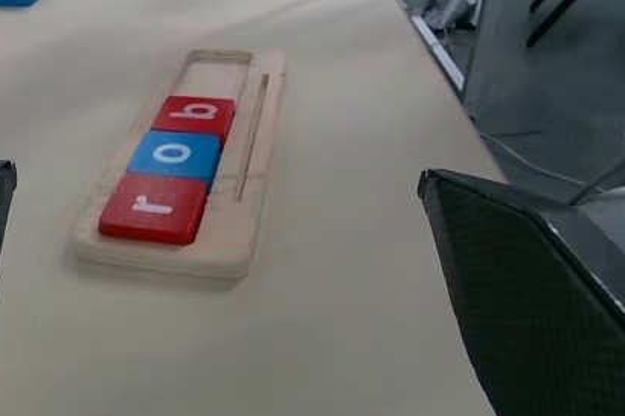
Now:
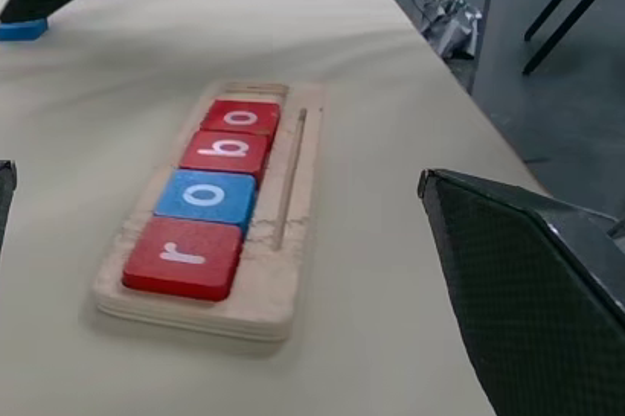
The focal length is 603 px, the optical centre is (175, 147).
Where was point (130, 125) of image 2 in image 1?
[117, 89]
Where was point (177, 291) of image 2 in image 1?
[147, 237]
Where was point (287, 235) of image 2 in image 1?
[247, 188]
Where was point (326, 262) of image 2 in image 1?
[288, 216]
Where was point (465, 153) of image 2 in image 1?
[430, 119]
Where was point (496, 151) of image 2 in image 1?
[459, 118]
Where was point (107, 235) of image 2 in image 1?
[89, 189]
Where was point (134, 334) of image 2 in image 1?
[108, 275]
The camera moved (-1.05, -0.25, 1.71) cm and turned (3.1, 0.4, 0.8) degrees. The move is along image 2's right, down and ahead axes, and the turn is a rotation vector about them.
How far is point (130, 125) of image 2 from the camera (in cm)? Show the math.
Match in image 1: (117, 89)
Lens distortion: small
Corrected for the turn = (117, 89) rotated by (-3.1, -0.4, -0.8) degrees = (112, 123)
Disparity in x = 112 - 130 = -18 px
Pixels from centre = 112 - 175 = -63 px
Depth = (focal length · move right - pixels from centre · move ahead) / disparity = (603 · (-1.05) - (-63) · 1.71) / (-18) = (-633.15 - (-107.73)) / (-18) = -525.42 / (-18) = 29.2 cm
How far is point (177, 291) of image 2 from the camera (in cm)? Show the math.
Match in image 1: (147, 237)
Lens distortion: small
Corrected for the turn = (147, 237) rotated by (-3.1, -0.4, -0.8) degrees = (144, 271)
Disparity in x = 144 - 177 = -33 px
Pixels from centre = 144 - 175 = -31 px
Depth = (focal length · move right - pixels from centre · move ahead) / disparity = (603 · (-1.05) - (-31) · 1.71) / (-33) = (-633.15 - (-53.01)) / (-33) = -580.14 / (-33) = 17.6 cm
